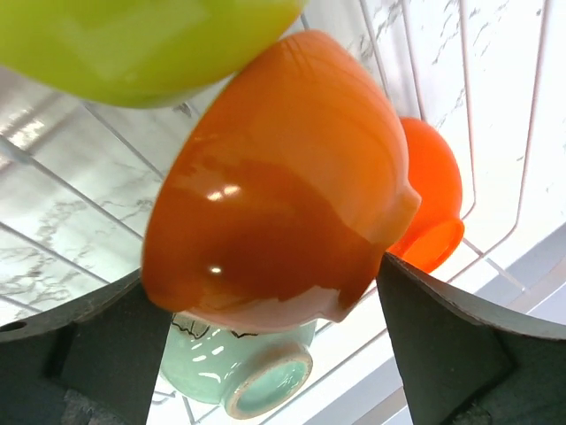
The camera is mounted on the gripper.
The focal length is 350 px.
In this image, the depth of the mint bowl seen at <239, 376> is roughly 17.1 cm.
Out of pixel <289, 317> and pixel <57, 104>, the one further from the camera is pixel <57, 104>.
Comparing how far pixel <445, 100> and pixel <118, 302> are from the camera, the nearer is pixel <118, 302>.
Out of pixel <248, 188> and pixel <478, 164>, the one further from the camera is pixel <478, 164>.
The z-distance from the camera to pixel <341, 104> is 10.2 cm.
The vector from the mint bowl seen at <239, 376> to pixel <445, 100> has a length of 22.3 cm.
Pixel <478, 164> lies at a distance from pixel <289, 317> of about 27.6 cm.
